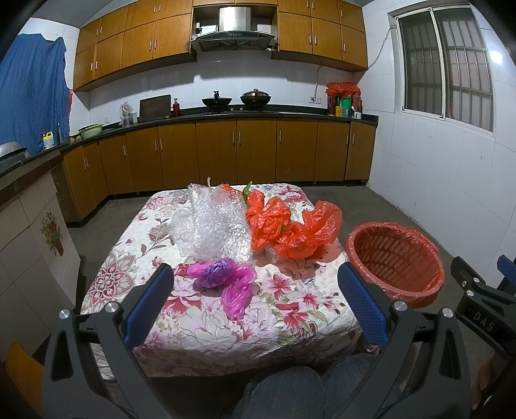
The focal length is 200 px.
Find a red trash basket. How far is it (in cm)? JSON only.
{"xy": [393, 256], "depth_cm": 48.6}
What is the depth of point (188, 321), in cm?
25.4
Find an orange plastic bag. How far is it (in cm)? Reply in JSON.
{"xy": [266, 220], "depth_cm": 38.3}
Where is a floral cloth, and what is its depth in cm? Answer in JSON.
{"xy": [300, 317], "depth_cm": 26.5}
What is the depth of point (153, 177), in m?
1.780
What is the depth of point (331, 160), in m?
1.941
